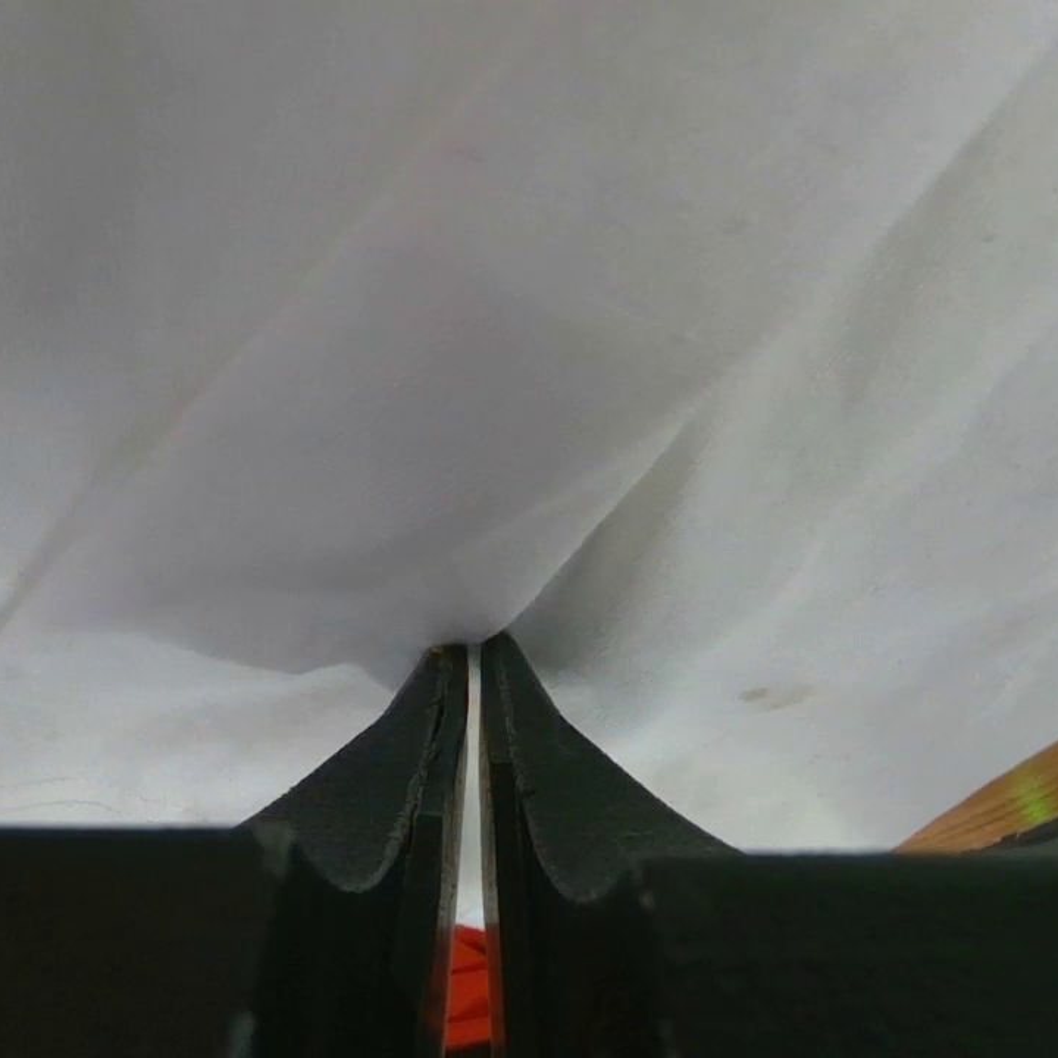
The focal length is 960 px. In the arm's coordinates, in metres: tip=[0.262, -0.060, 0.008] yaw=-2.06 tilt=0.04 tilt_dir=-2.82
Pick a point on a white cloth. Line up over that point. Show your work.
White cloth: at (153, 354)
Going straight down, the gripper lands at: (472, 641)
Offset right in the image: about -0.035 m
Offset up in the image: about 0.061 m
Image right, in the arm's axes = (cos(yaw), sin(yaw)) = (cos(-2.06), sin(-2.06)) = (-0.470, -0.883)
Image up, in the arm's axes = (-sin(yaw), cos(yaw)) = (0.883, -0.470)
Move = offset right * image right + offset up * image up = -0.035 * (-0.470, -0.883) + 0.061 * (0.883, -0.470) = (0.070, 0.002) m
New position = tip + move = (0.262, -0.060) + (0.070, 0.002) = (0.332, -0.058) m
Length of the move = sqrt(0.070^2 + 0.002^2) = 0.070 m
Lined up already (within 0.02 m)? 0.070 >= 0.02, so no
